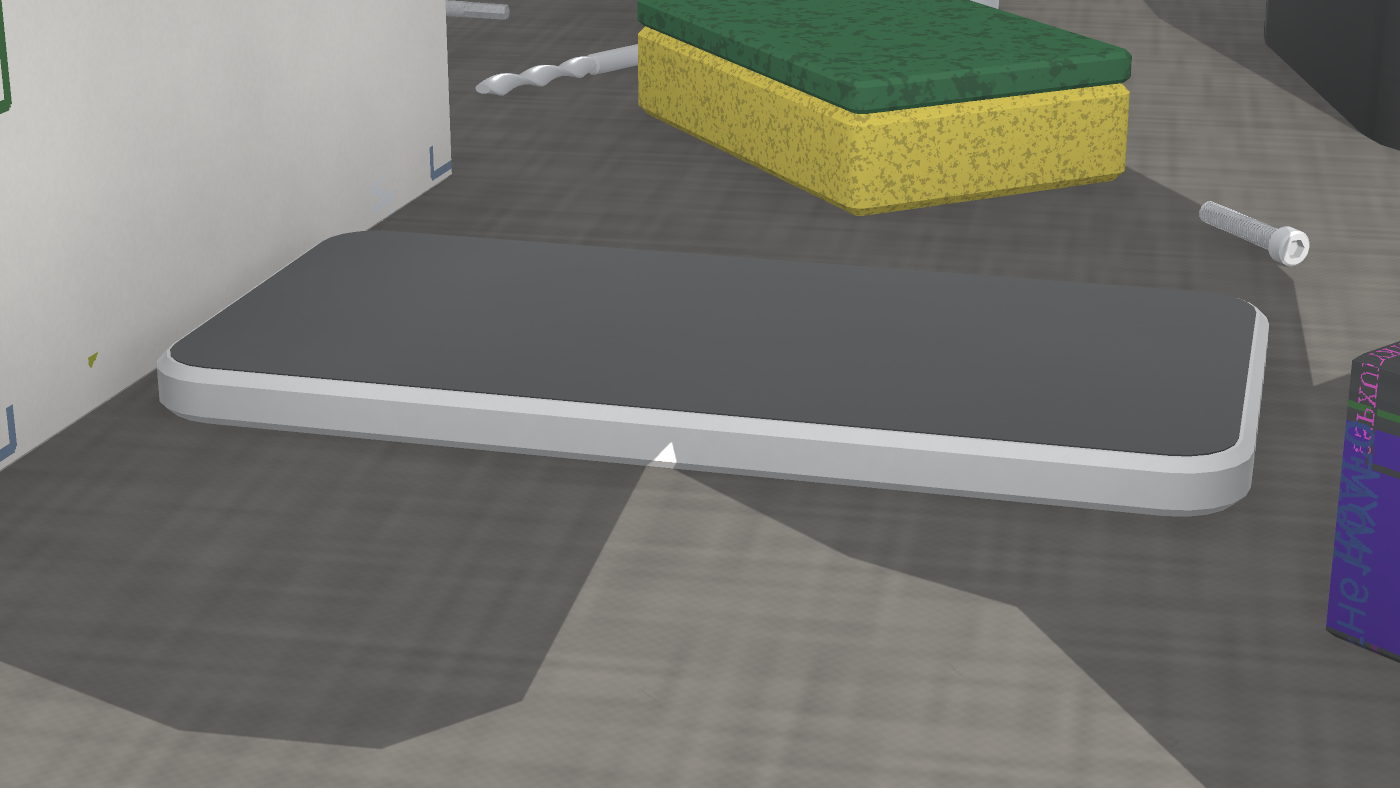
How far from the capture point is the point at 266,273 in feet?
1.271

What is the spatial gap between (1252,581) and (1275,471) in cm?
3.7

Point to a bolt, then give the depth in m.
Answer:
[1259, 233], 0.410 m

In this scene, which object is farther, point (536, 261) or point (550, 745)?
point (536, 261)

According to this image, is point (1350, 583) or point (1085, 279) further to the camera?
point (1085, 279)

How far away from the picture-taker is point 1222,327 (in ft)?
1.145

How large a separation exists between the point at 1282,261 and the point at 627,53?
193mm

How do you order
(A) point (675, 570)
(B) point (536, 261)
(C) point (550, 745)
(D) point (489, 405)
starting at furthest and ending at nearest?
(B) point (536, 261) > (D) point (489, 405) > (A) point (675, 570) > (C) point (550, 745)

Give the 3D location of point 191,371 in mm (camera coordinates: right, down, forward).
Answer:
(-71, -3, 333)

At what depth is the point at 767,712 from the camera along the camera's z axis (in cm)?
25.4

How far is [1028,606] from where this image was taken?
279 millimetres

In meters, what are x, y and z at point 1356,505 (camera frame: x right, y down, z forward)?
(0.072, 0.012, 0.264)

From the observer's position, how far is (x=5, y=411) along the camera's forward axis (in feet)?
1.040

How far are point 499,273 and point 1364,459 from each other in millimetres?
155

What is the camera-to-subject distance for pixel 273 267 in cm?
39.0

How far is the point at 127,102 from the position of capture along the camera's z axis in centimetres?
34.0

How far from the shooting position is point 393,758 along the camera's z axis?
0.245 m
